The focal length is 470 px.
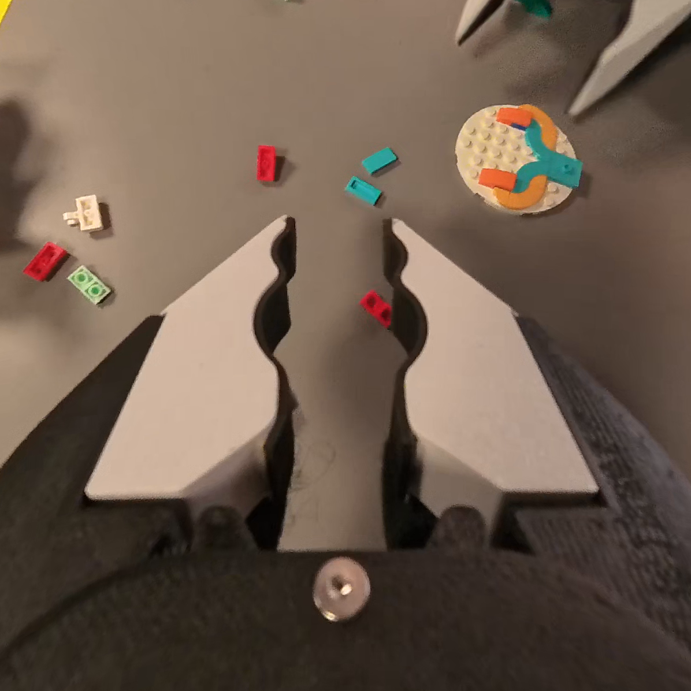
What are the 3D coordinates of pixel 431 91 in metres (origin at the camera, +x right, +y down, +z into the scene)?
(0.047, -0.138, 0.232)

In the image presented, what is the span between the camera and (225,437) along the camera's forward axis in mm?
73

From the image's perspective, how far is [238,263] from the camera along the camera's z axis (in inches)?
4.29

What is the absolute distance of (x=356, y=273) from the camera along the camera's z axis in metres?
0.210

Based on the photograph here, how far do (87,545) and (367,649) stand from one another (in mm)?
36

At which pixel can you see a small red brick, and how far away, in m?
(375,307), 0.203 m

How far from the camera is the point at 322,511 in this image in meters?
0.192

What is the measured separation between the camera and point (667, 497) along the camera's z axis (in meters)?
0.067

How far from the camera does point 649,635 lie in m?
0.053

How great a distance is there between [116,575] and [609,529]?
6.0 cm

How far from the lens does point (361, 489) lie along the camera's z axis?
19.5 centimetres

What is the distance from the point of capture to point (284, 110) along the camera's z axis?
22.0cm

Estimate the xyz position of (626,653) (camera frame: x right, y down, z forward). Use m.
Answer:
(0.027, 0.029, 0.051)
